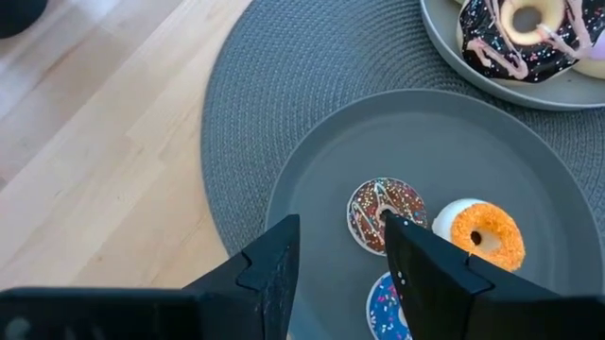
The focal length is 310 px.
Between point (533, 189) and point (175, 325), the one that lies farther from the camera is point (533, 189).
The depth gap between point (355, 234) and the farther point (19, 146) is 44 mm.
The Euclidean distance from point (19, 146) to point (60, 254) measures 94 mm.
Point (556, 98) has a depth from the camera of 211 mm.
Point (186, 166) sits 221 mm from the camera.
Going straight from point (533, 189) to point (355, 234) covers 122 mm.
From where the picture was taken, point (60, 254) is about 208 mm away.
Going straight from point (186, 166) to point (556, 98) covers 265 mm.
